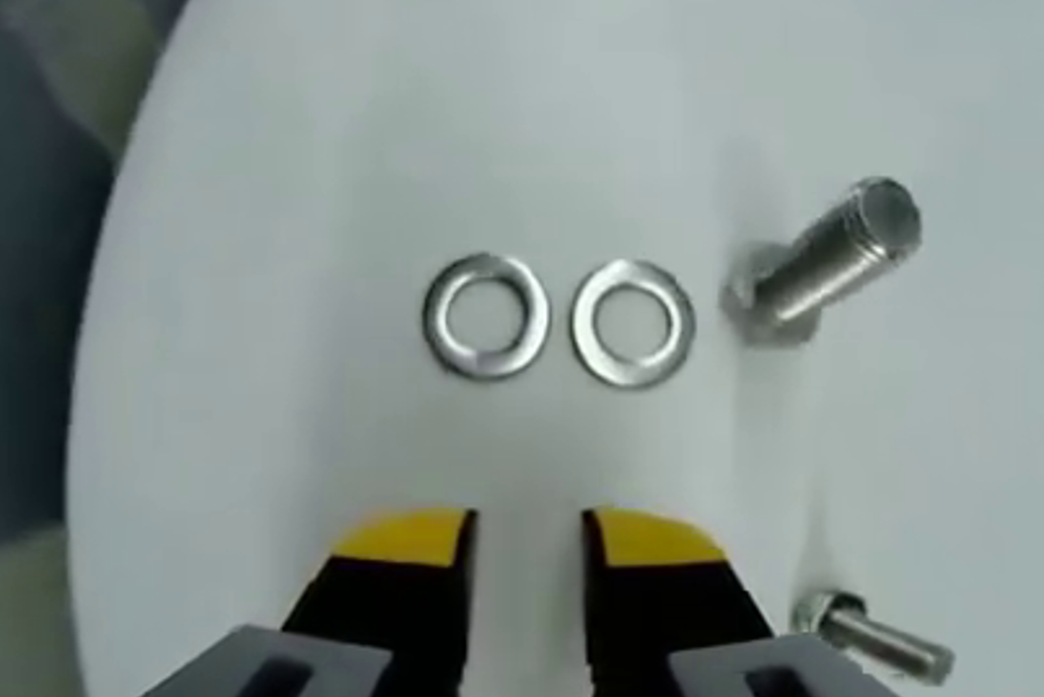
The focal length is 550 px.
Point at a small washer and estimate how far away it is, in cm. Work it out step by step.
Pixel: (480, 364)
Edge pixels: (423, 317), (550, 317)
Apparent size = 550 - 423 = 127 px
True size ≈ 3.5 cm
Depth = focal length · true size / apparent size = 550 · 3.5 / 127 = 15.2 cm
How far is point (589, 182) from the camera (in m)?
0.17
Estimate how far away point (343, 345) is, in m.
0.15
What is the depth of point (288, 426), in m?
0.14
